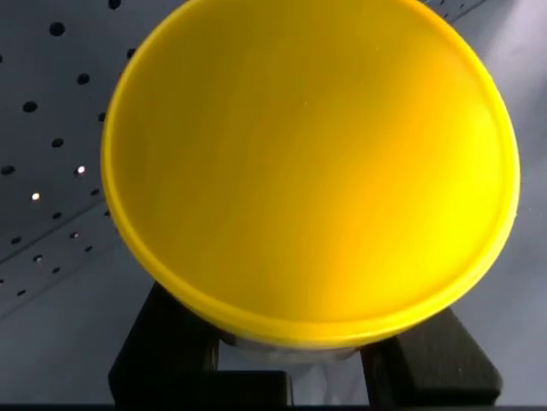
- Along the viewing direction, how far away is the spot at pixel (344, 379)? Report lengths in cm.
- Around 22.5cm
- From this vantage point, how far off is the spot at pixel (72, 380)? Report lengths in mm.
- Around 224mm
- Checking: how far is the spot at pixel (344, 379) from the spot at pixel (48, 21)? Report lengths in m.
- Around 0.242m
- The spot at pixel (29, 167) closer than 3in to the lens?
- No
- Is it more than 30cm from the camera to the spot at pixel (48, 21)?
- No
